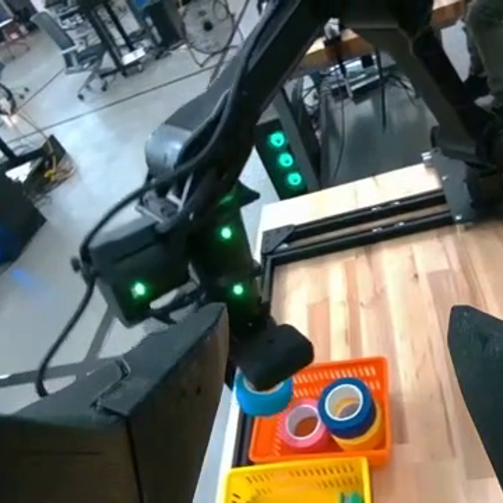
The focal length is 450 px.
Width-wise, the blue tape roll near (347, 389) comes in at 58 millimeters.
